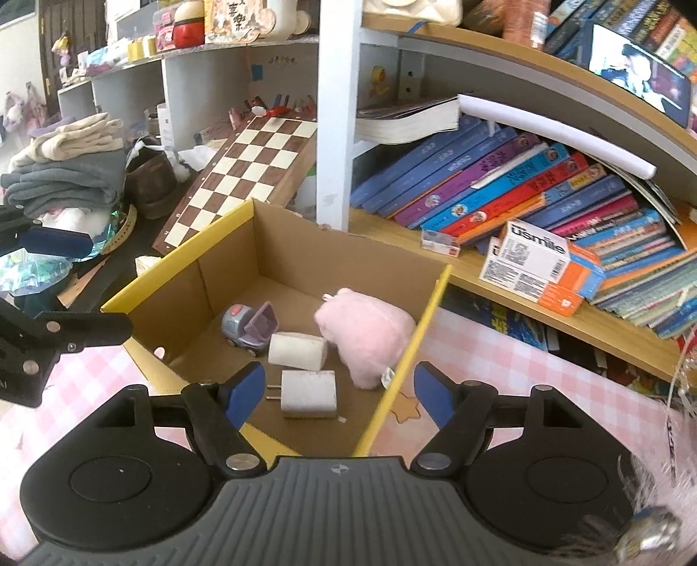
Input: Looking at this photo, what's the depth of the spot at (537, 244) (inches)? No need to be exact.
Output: 13 inches
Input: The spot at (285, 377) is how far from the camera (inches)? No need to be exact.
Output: 12 inches
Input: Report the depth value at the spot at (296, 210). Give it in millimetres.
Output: 493 millimetres
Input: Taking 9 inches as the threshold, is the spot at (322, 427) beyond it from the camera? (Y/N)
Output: Y
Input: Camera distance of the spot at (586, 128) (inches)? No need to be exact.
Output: 14 inches
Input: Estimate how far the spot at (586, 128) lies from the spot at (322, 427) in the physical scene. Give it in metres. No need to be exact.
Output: 0.58 metres
